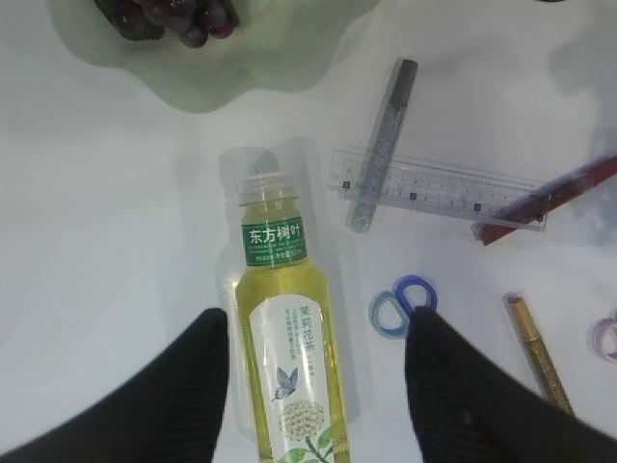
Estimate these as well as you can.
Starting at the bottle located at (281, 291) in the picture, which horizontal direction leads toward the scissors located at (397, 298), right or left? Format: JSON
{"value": "right"}
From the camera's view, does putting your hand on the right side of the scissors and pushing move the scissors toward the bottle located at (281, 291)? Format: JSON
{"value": "yes"}
